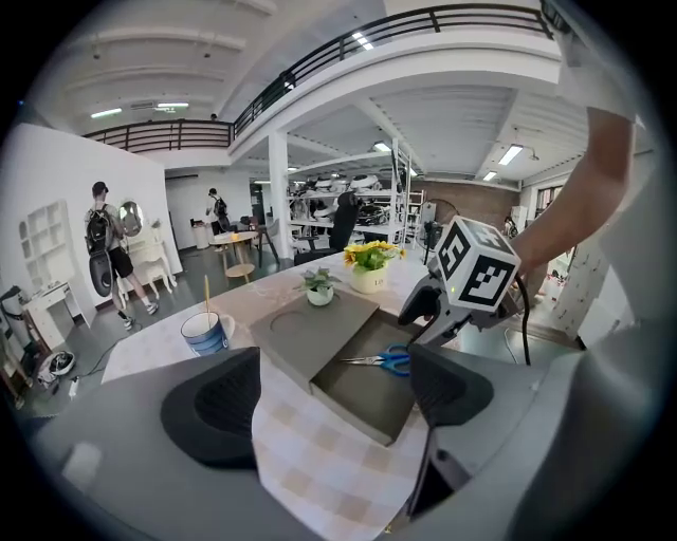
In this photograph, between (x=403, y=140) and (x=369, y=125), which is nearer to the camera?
(x=369, y=125)

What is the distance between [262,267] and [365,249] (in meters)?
2.637

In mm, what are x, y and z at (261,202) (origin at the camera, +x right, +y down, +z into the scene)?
(-2973, -2616, 5655)

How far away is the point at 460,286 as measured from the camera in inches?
5.29

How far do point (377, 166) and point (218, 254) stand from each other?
4.256m

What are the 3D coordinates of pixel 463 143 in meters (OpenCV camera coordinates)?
(2.805, -2.805, 2.428)

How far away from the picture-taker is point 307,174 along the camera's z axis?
8.913 feet

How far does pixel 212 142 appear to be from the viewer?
291.8cm

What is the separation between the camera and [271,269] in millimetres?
2618

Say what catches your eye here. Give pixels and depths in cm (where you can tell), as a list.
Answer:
- box [354, 411]
- scissors [386, 360]: 26.9 cm

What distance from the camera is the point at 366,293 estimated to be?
512 millimetres

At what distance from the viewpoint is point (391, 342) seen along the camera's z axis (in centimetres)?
31.5

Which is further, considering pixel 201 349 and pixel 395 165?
pixel 395 165

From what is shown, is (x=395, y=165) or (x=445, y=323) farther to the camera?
(x=395, y=165)

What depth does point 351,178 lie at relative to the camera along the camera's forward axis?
1.987m

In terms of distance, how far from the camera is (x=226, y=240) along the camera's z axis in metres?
1.511

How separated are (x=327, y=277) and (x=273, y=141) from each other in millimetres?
3112

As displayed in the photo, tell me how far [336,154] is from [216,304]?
4924mm
